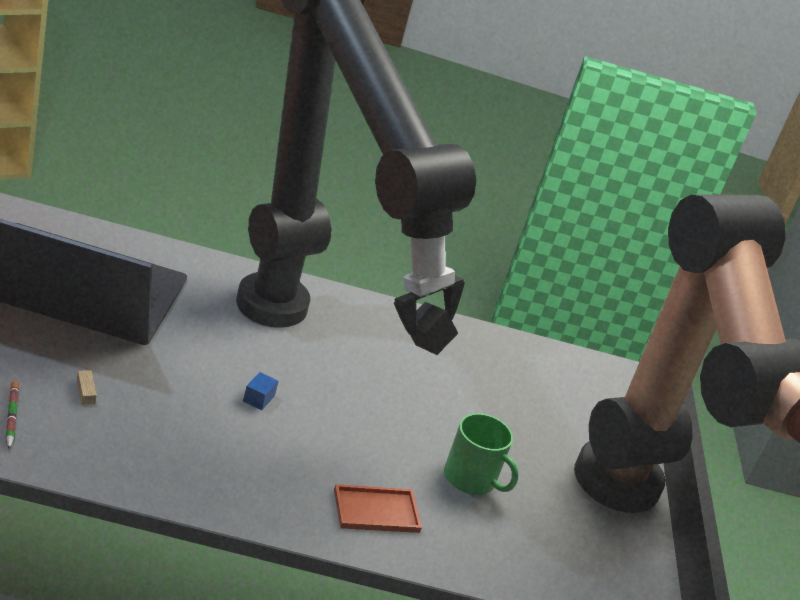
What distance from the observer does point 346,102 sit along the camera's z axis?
14.849ft

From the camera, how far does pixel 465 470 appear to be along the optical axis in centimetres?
180.9

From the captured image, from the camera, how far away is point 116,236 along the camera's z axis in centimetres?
215.4

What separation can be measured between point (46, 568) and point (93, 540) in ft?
0.39

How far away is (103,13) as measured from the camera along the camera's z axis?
4.64 m

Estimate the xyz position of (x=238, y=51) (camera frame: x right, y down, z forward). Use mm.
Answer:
(-611, -941, 4660)

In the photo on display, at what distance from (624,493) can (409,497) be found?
1.100 feet

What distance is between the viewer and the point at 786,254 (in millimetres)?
3352

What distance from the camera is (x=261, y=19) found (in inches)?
195.69

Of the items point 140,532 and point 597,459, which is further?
point 140,532

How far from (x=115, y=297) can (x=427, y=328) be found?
483mm

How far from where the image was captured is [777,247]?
5.491 ft

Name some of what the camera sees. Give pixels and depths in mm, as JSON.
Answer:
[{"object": "laptop", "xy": [84, 283], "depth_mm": 1835}, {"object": "block", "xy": [260, 391], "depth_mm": 1854}]

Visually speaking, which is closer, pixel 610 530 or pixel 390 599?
pixel 610 530

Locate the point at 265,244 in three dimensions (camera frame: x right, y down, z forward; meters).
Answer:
(-0.216, -0.089, 1.980)

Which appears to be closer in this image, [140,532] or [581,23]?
[140,532]

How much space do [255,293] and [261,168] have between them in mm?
1960

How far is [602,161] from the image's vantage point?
300.7 centimetres
